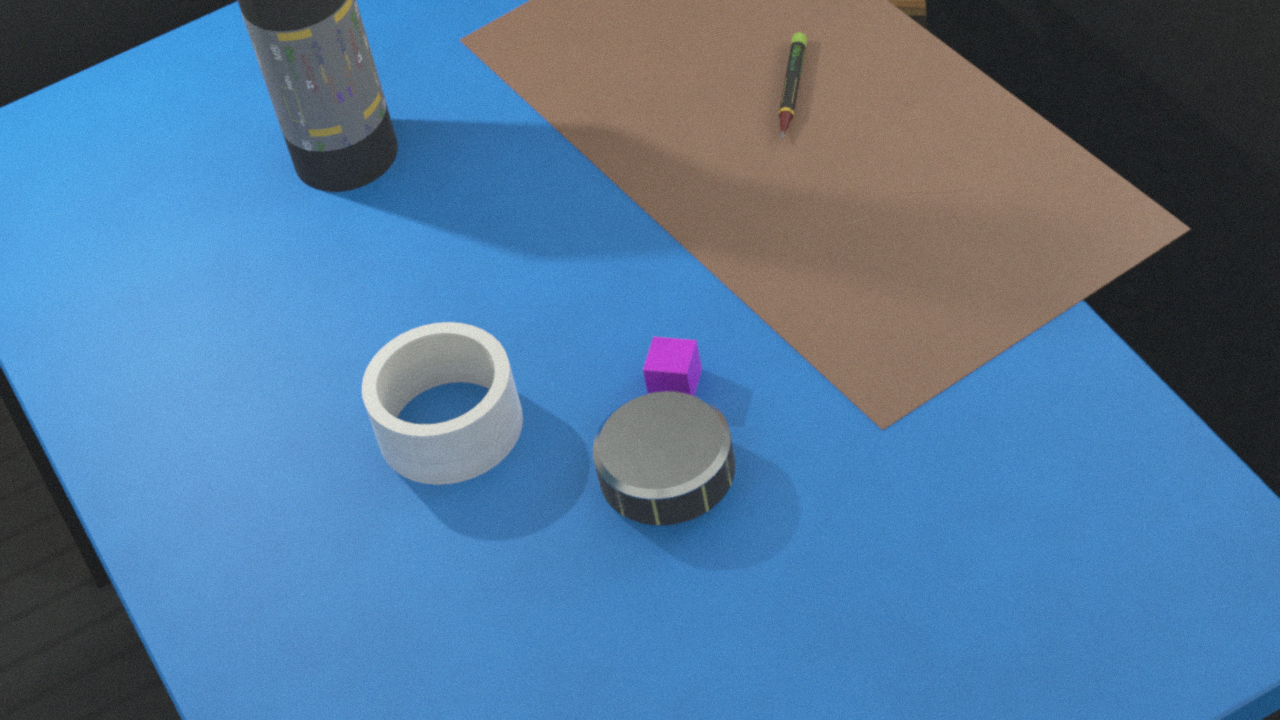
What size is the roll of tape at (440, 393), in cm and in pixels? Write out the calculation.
Real span ≈ 10.5 cm
Endpoints: (418, 327), (468, 478)
Apparent span = sqrt((468 - 418)^2 + (478 - 327)^2) = 159 px
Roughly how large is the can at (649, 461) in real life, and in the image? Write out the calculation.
Real span ≈ 8.4 cm
Endpoints: (597, 475), (731, 441)
Apparent span = sqrt((731 - 597)^2 + (475 - 441)^2) = 138 px
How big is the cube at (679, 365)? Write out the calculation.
Real span ≈ 3.7 cm
Endpoints: (644, 365), (701, 366)
Apparent span = sqrt((701 - 644)^2 + (366 - 365)^2) = 57 px
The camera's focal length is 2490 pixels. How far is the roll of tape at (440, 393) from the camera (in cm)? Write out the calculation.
Distance from the camera = focal length * real span / apparent span = 2490 * 10.5 / 159 = 164.4 cm
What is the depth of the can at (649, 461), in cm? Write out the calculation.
Distance from the camera = focal length * real span / apparent span = 2490 * 8.4 / 138 = 151.6 cm
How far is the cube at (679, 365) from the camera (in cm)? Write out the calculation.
Distance from the camera = focal length * real span / apparent span = 2490 * 3.7 / 57 = 161.6 cm
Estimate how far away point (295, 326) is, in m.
1.673
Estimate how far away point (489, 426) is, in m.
1.542
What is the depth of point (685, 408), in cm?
153.0
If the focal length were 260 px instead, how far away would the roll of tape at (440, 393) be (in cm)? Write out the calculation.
Distance from the camera = focal length * real span / apparent span = 260 * 10.5 / 159 = 17.2 cm
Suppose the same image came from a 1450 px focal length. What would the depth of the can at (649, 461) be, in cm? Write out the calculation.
Distance from the camera = focal length * real span / apparent span = 1450 * 8.4 / 138 = 88.3 cm
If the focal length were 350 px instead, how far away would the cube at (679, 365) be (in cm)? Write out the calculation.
Distance from the camera = focal length * real span / apparent span = 350 * 3.7 / 57 = 22.7 cm
